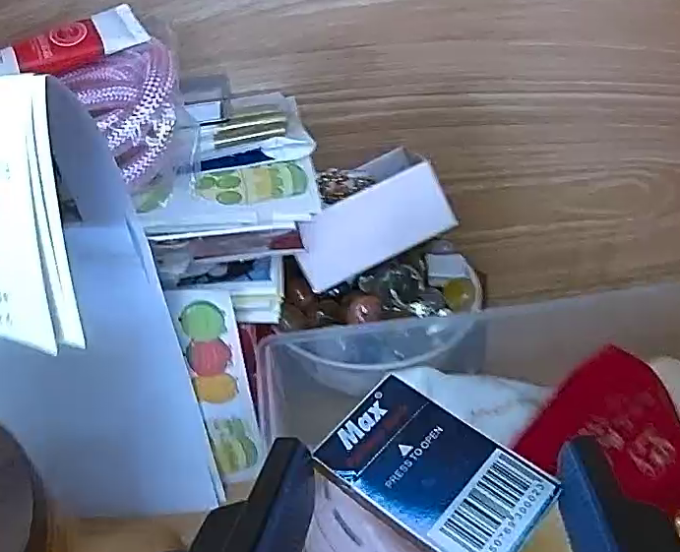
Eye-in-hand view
Taking depth into account, the point at (216, 175) and the point at (2, 0) are 156 mm apart.
Of the point at (626, 122) and the point at (274, 516), the lower depth value goes to the point at (274, 516).
From the viewpoint of this photo, the point at (456, 394) is 236 mm away.
When the point at (662, 75) and the point at (187, 512) are compared by camera distance, the farther is the point at (662, 75).
Measured from the camera, the point at (216, 175) is 229 mm away.
